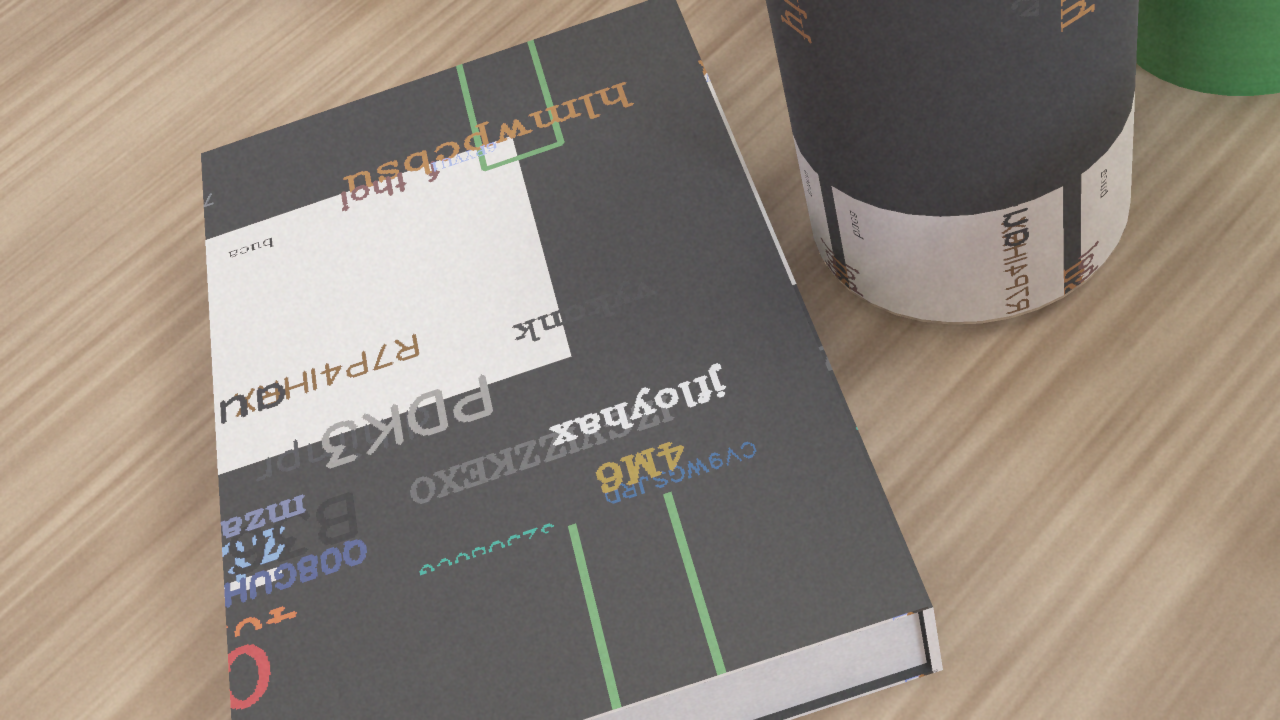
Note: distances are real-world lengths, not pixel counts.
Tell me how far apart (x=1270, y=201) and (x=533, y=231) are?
16.9 centimetres

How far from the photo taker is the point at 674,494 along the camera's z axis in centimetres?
29.3

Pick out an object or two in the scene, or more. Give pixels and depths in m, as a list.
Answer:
- book [536,410]: 0.315 m

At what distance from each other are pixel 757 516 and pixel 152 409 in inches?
6.87

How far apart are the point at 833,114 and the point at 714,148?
0.194 feet

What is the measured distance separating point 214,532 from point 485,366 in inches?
3.16

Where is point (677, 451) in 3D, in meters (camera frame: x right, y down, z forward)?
(0.008, 0.019, 0.300)

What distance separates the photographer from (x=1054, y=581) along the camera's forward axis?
0.292 metres

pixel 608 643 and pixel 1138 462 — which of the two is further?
pixel 1138 462

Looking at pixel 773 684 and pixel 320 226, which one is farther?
pixel 320 226

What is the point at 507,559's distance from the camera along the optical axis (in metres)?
0.293

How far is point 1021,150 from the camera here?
290 mm

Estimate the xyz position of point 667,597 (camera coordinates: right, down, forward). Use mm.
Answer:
(5, 45, 279)

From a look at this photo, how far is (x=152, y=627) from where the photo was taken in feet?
1.101

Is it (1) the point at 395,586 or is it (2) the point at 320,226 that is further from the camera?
(2) the point at 320,226

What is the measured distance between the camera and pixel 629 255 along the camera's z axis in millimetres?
336

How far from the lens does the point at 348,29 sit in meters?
0.460

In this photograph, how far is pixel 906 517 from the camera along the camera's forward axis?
309mm
